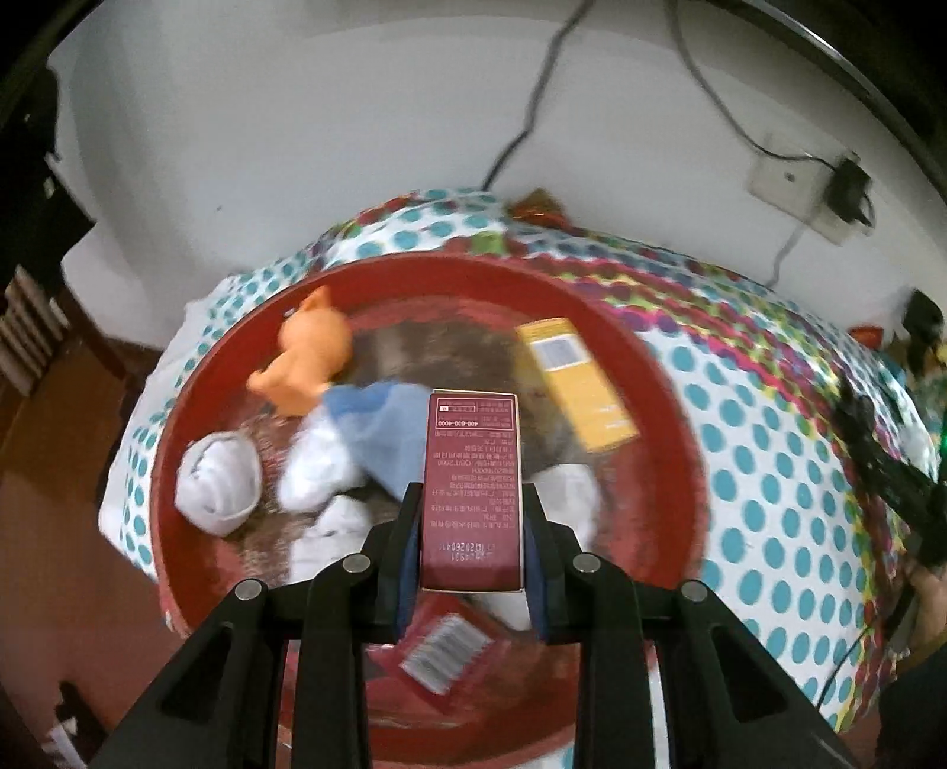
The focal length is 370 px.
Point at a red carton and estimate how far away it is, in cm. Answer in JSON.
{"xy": [472, 522], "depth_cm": 9.3}
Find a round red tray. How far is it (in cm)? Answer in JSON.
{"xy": [652, 524], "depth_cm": 19.1}
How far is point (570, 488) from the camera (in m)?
0.15
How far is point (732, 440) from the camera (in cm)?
22.7
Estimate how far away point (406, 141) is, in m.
0.33
